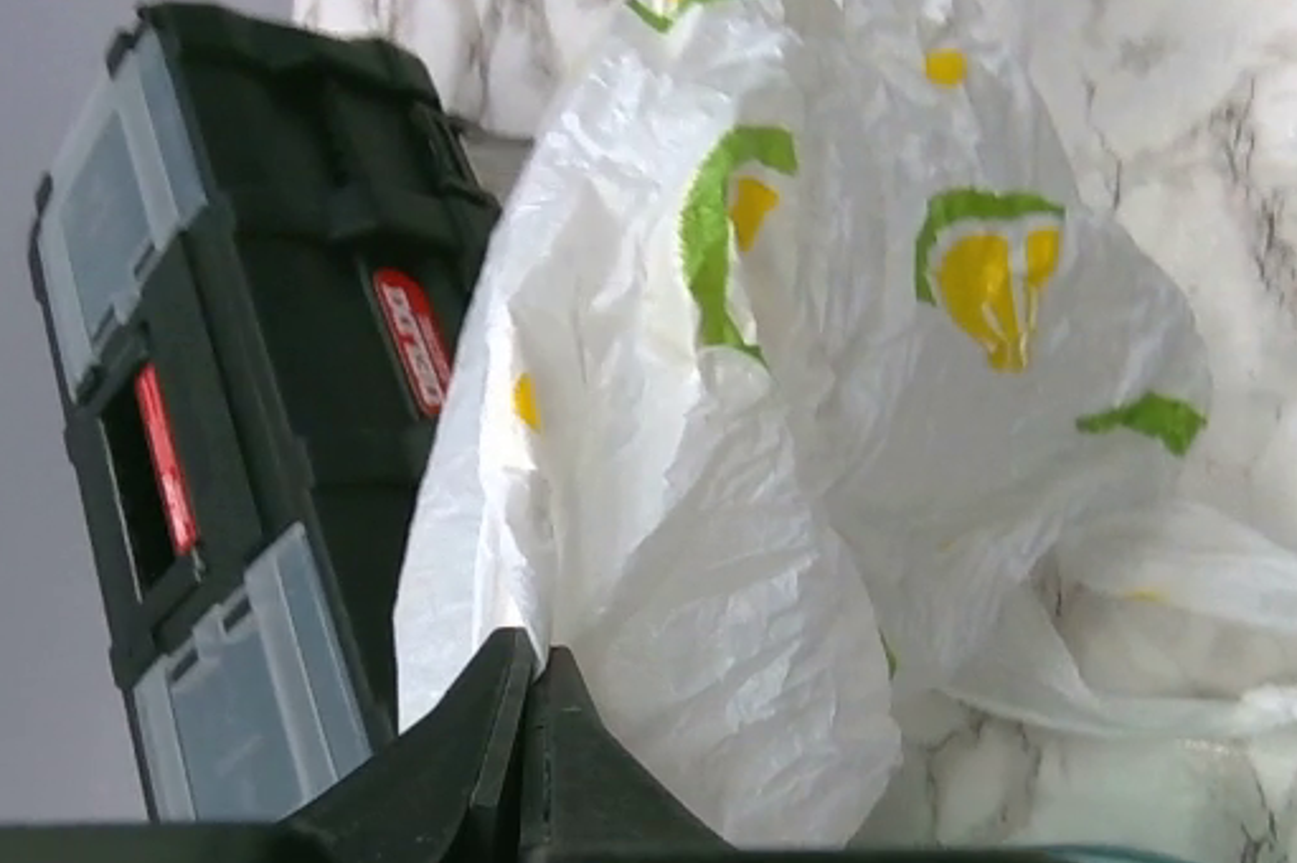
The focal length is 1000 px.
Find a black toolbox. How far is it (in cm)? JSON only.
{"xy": [265, 224], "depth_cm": 39.1}
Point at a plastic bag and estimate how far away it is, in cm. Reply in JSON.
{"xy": [810, 356], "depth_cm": 18.8}
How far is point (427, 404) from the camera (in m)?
0.39
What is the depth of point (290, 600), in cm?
34.6
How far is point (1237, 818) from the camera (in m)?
0.33
